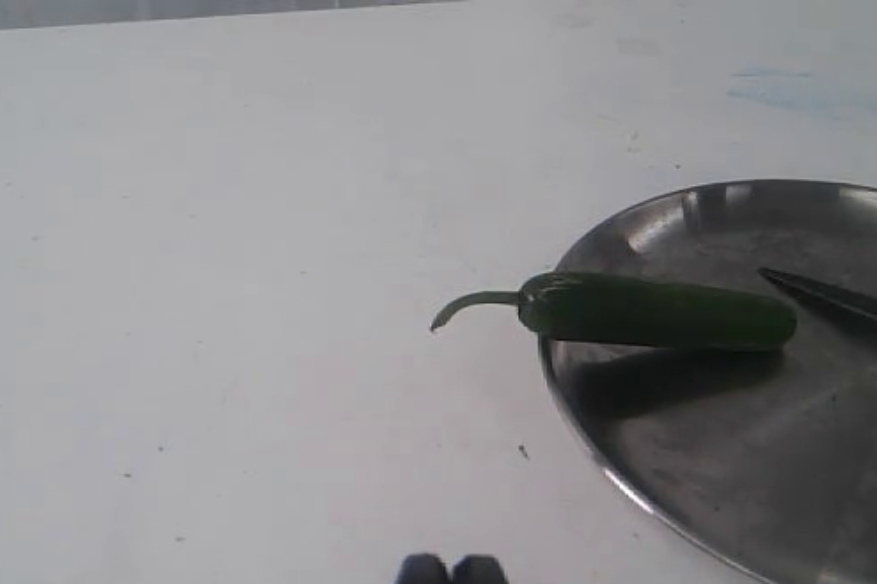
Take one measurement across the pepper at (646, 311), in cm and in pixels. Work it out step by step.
Physical size ≈ 13.2 cm
Endpoints: (461, 298), (795, 323)
Size in pixels = √((795 - 461)² + (323 - 298)²) = 335 px
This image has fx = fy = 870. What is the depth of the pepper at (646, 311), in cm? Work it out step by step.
Depth = focal length · physical size / size in pixels = 870 · 13.2 / 335 = 34.3 cm
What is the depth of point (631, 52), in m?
0.618
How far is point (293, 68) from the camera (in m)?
0.595
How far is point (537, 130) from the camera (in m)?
0.514
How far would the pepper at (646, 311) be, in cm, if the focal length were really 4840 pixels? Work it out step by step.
Depth = focal length · physical size / size in pixels = 4840 · 13.2 / 335 = 190.7 cm
